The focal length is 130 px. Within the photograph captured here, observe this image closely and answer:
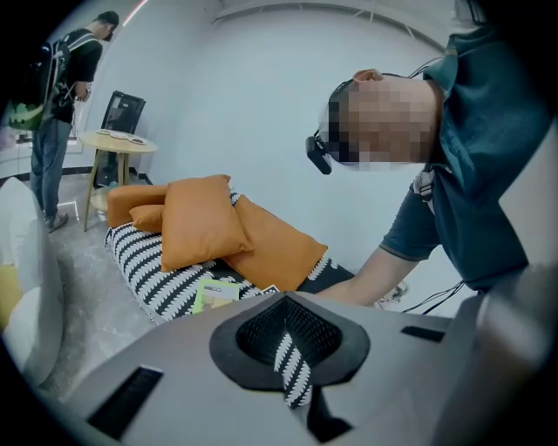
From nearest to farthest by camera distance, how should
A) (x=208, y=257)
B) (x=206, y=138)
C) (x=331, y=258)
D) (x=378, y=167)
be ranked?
1. (x=208, y=257)
2. (x=378, y=167)
3. (x=331, y=258)
4. (x=206, y=138)

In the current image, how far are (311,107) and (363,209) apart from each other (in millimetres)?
689

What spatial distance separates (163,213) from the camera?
1.709 feet

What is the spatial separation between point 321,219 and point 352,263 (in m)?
0.342

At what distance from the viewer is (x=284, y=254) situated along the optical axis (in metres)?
0.607

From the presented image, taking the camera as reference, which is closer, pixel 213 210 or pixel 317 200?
pixel 213 210

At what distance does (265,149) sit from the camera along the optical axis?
0.784 m

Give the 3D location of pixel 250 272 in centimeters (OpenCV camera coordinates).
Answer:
(-14.6, 22.4, 60.3)

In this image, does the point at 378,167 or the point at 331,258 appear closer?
the point at 378,167

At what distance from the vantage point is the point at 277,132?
2.416 feet

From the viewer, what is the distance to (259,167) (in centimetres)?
82.0

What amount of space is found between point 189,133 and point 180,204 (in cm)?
100.1

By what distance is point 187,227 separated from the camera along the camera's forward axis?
508 millimetres

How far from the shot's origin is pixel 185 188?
57.1 cm

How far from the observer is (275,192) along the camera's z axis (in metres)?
0.814

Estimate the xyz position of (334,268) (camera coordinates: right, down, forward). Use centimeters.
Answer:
(30.5, 24.8, 70.6)

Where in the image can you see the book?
[214,293]

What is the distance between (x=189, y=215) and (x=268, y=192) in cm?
48.0
